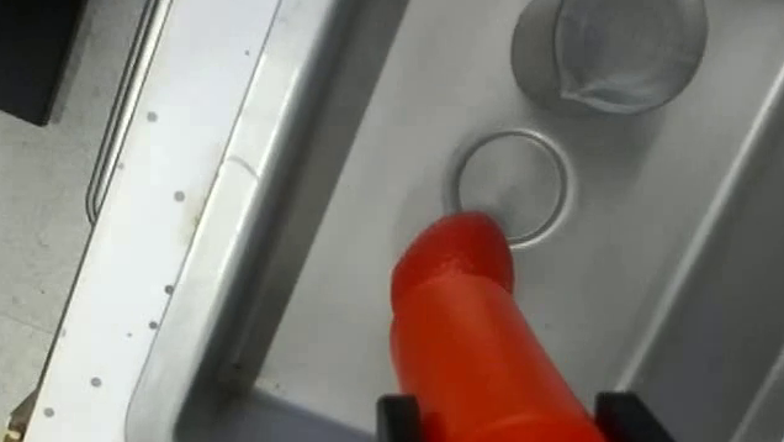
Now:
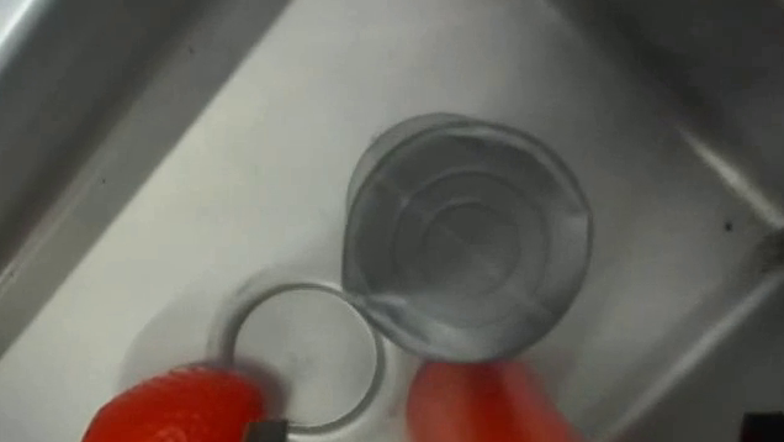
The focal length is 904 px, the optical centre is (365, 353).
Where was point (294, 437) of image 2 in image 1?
[518, 246]
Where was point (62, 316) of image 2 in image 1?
[339, 216]
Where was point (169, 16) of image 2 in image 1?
out of view
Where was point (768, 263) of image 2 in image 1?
out of view
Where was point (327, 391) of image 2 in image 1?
[532, 206]
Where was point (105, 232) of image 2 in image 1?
[353, 147]
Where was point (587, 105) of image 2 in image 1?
out of view
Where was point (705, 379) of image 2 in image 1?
out of view
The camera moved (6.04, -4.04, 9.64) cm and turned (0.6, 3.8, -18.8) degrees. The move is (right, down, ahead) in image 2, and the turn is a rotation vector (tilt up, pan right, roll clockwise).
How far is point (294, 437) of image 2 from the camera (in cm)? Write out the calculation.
Same point in image 1: (518, 246)
Lens distortion: small
With the camera's turn undone = (518, 246) rotated by (-0.6, -3.8, 18.8) degrees = (482, 301)
Shift in x = 482 - 294 = 188 px
Pixels from centre = 482 - 365 = 117 px
Depth = (focal length × move right - pixels from centre × move ahead) / shift = (904 × 6.04 - 117 × 9.64) / 188 = (5460.16 - 1127.88) / 188 = 4332.28 / 188 = 23.0 cm
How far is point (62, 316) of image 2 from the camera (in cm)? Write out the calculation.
Same point in image 1: (339, 216)
Lens distortion: small
With the camera's turn undone = (339, 216) rotated by (-0.6, -3.8, 18.8) degrees = (324, 214)
Shift in x = 324 - 62 = 262 px
Pixels from centre = 324 - 365 = -41 px
Depth = (focal length × move right - pixels from centre × move ahead) / shift = (904 × 6.04 - (-41) × 9.64) / 262 = (5460.16 - (-395.24)) / 262 = 5855.4 / 262 = 22.3 cm
